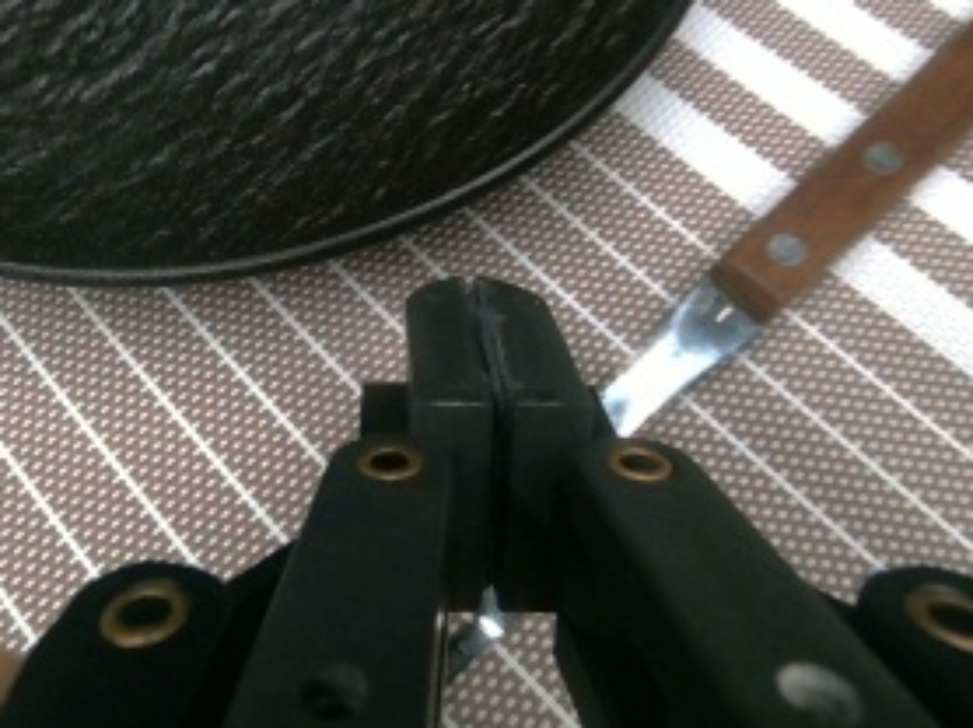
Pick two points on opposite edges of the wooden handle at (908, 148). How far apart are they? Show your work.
Actual span: about 1.4 cm
Opposite edges: (876, 114), (929, 170)
Apparent span = sqrt((929 - 876)^2 + (170 - 114)^2) = 77 px
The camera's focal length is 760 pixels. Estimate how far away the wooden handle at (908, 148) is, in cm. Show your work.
Distance from the camera = focal length * actual span / apparent span = 760 * 1.4 / 77 = 13.8 cm
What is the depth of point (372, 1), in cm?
14.8
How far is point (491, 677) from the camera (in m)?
0.113
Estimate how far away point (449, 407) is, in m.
0.076
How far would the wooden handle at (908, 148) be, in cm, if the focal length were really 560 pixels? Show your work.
Distance from the camera = focal length * actual span / apparent span = 560 * 1.4 / 77 = 10.2 cm
